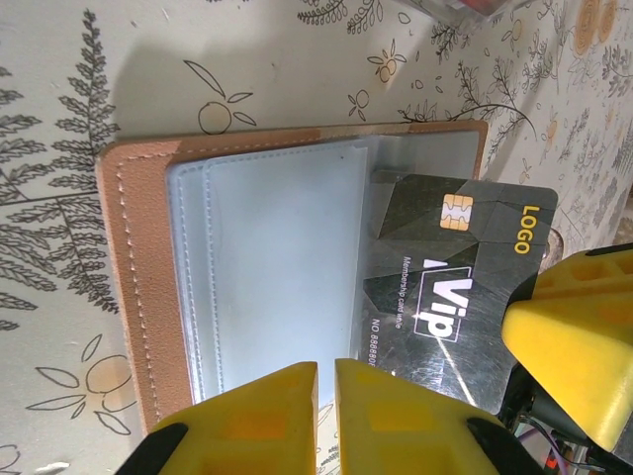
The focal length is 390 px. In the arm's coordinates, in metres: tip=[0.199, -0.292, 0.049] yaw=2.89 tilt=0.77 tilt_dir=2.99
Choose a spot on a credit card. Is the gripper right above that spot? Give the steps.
Credit card: at (456, 244)
Where the gripper would land: (266, 336)
Error right in the image ≈ 0.052 m
Error up in the image ≈ 0.021 m
Image right, in the arm's axes = (cos(yaw), sin(yaw)) = (cos(2.89), sin(2.89)) = (-0.969, 0.249)
Image up, in the arm's axes = (-sin(yaw), cos(yaw)) = (-0.249, -0.969)
Move = error right × image right + error up × image up = 0.052 × (-0.969, 0.249) + 0.021 × (-0.249, -0.969) = (-0.056, -0.007) m
Goal = tip + move = (0.199, -0.292) + (-0.056, -0.007) = (0.143, -0.299) m
Length of the move = √((-0.056)² + (-0.007)²) = 0.056 m
Lined up (within 0.02 m)? 0.056 ≥ 0.02, so no
